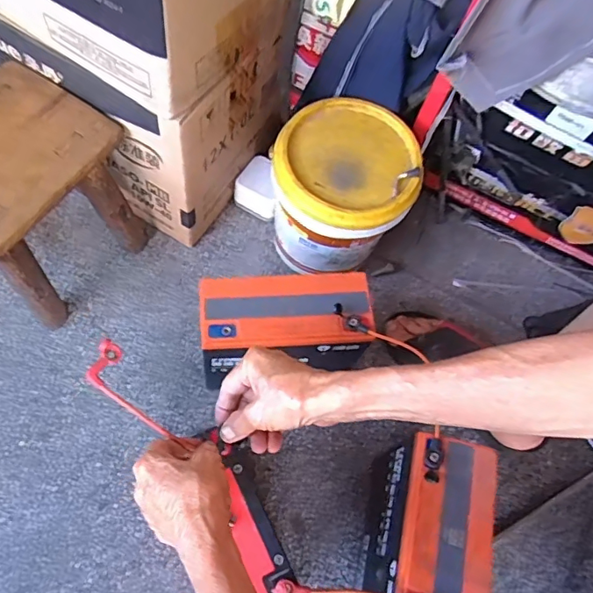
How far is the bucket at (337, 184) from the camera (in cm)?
64.9
